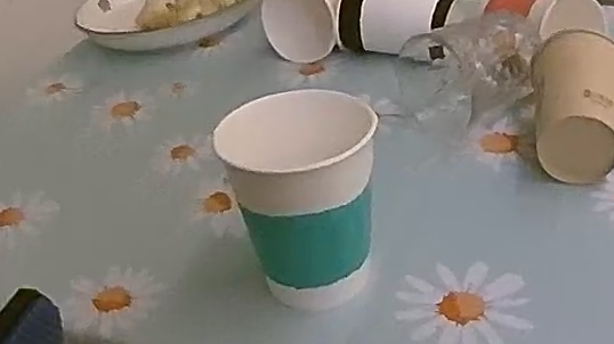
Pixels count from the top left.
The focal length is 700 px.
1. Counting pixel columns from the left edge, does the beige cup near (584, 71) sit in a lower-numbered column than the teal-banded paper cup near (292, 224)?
no
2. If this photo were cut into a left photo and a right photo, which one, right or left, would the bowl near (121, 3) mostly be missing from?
right
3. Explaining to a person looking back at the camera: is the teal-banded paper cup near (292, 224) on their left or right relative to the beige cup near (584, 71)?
right
